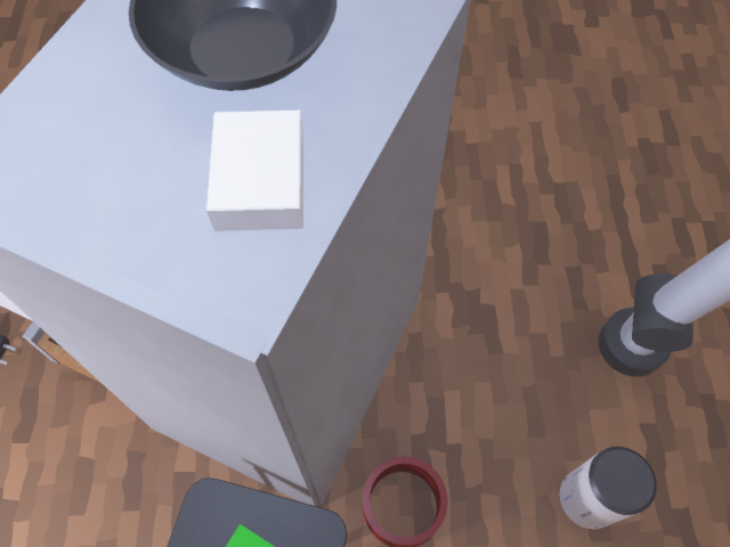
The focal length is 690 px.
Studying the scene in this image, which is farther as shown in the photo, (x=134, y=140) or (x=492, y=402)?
(x=492, y=402)

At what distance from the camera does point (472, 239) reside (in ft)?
3.07

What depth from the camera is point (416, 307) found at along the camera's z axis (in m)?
0.89

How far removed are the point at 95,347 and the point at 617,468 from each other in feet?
1.64

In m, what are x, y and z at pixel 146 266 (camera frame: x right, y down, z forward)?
(-0.113, -0.004, 0.357)

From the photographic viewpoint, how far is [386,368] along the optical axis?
84.6 cm

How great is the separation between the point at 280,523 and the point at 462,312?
371mm

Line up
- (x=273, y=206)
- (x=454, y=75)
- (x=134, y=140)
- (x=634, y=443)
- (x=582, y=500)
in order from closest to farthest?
(x=273, y=206) → (x=134, y=140) → (x=454, y=75) → (x=582, y=500) → (x=634, y=443)

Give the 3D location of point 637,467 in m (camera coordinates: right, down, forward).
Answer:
(0.269, 0.192, 0.679)

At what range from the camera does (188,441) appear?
75.8cm

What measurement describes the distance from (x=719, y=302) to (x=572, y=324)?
0.22 metres

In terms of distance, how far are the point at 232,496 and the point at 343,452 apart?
166mm

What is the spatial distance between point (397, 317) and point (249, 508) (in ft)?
0.82

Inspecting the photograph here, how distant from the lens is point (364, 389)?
72.9cm

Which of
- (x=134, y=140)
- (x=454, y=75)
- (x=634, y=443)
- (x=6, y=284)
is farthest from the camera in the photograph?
(x=634, y=443)

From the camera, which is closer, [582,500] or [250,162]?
[250,162]

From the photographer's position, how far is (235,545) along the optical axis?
620 millimetres

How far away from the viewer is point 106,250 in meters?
0.36

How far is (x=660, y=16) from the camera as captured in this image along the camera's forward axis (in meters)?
1.12

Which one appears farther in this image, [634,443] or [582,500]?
[634,443]

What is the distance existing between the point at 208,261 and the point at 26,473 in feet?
1.92

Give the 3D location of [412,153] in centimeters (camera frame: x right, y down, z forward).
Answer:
(3.3, -8.3, 47.6)

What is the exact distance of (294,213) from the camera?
0.35 metres
